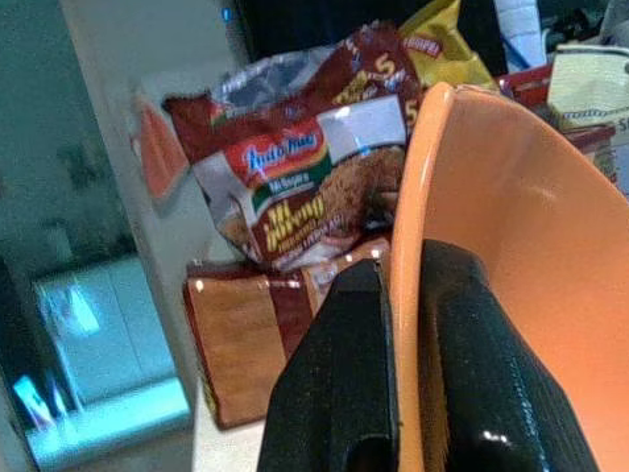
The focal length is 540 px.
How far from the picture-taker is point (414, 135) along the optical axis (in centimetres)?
8.7

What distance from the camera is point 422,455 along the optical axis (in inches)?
2.57

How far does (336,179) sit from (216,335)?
0.473 ft

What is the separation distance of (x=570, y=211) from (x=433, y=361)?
0.135 meters

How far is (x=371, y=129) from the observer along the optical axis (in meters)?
0.385

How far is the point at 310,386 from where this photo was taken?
0.066m

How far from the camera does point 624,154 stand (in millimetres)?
396

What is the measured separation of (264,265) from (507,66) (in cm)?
38.3

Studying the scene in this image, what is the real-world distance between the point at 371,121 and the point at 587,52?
0.214 metres

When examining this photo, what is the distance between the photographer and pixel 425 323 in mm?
71

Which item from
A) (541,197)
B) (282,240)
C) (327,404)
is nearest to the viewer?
(327,404)

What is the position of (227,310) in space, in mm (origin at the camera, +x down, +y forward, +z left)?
(54, 397, 63)

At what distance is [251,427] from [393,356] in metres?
0.372

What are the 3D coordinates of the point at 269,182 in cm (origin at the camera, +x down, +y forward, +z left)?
(-3.9, 39.4, 3.2)

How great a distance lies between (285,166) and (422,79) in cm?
13.7

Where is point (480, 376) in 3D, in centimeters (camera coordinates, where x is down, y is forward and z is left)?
(1.6, 6.0, -1.9)

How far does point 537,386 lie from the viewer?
0.196 feet

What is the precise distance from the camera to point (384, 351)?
6.5 cm

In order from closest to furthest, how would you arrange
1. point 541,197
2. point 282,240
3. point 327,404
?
point 327,404
point 541,197
point 282,240

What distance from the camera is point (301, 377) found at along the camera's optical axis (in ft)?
0.225

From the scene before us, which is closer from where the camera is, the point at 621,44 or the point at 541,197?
the point at 541,197

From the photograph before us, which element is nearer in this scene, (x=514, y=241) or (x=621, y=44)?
(x=514, y=241)

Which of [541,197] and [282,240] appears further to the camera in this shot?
[282,240]
